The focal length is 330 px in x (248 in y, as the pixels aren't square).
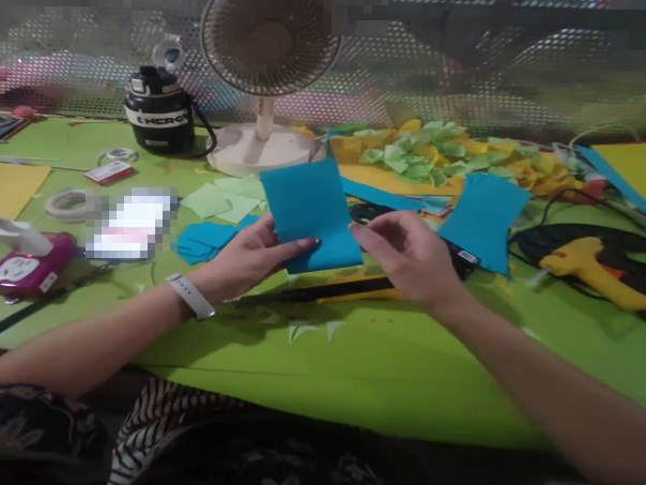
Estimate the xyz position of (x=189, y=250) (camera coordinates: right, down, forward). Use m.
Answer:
(-0.172, 0.014, 0.407)

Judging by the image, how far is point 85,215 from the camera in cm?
40.8

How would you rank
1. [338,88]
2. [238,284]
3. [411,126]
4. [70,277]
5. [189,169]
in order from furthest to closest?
[338,88]
[411,126]
[189,169]
[70,277]
[238,284]

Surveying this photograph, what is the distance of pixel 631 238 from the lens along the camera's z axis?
0.567 metres

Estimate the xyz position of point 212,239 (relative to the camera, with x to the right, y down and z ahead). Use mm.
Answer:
(-146, -4, 426)

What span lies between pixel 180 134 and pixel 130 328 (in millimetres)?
426

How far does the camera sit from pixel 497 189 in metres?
0.554

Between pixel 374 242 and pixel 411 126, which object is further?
pixel 411 126

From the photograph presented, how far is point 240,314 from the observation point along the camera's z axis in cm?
35.4

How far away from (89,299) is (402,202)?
0.461 metres

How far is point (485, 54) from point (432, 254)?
1428 mm

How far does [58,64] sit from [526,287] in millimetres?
1157

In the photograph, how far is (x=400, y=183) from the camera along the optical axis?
1.909 ft

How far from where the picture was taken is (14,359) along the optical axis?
8.72 inches

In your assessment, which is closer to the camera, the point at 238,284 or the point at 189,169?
the point at 238,284

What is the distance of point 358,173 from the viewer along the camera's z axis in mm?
586

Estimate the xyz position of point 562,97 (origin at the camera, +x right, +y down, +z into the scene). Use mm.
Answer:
(578, -475, 934)

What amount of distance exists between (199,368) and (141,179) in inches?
15.39

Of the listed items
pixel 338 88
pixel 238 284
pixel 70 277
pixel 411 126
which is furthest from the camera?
pixel 338 88

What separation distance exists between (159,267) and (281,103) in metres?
0.551

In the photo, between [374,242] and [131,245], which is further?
[131,245]

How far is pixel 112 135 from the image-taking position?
57.2 cm

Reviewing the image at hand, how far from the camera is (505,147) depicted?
2.028 ft
